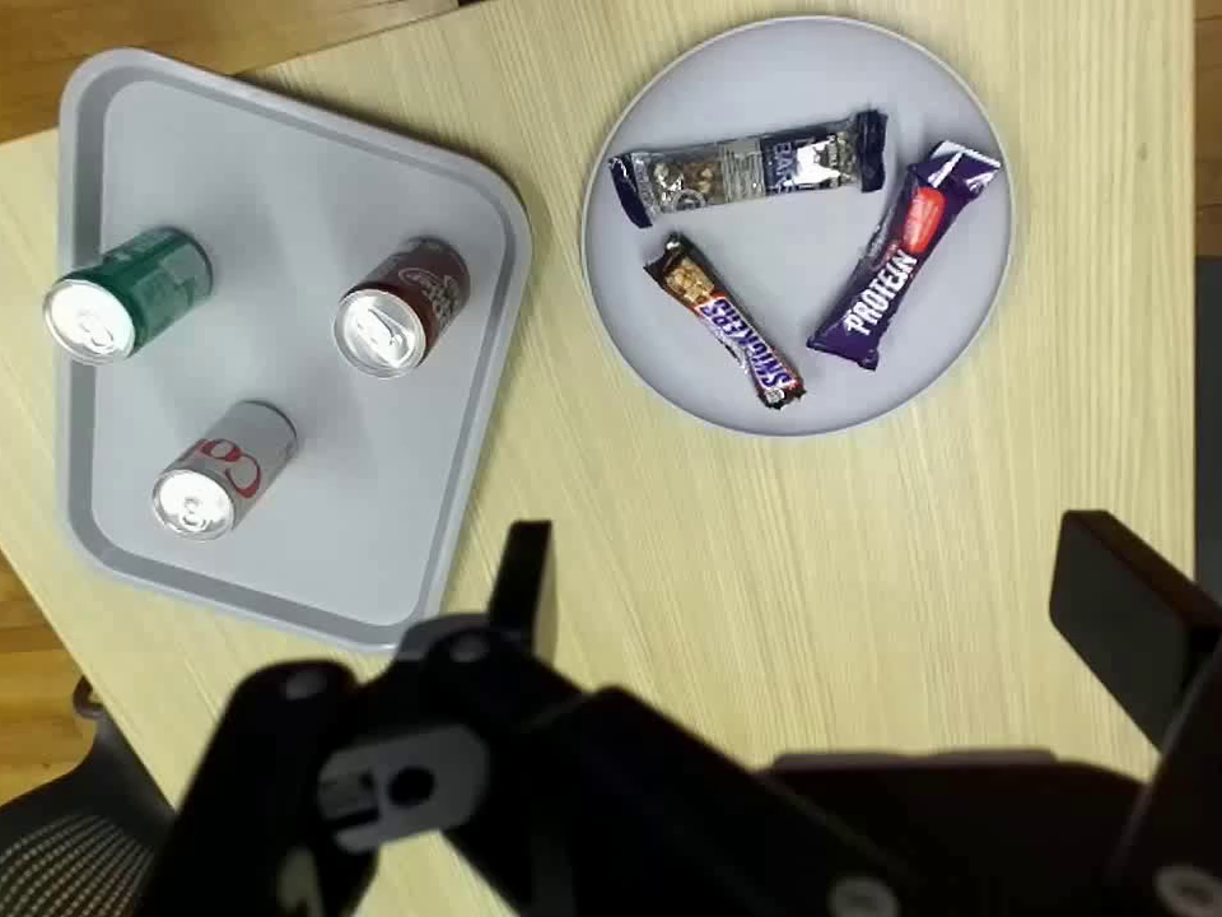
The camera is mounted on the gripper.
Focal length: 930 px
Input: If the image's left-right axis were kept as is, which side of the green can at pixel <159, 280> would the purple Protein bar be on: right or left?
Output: right
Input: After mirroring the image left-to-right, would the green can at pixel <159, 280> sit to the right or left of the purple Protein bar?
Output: right
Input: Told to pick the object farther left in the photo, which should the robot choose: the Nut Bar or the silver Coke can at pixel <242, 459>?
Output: the silver Coke can
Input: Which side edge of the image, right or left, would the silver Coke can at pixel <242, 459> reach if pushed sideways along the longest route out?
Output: right
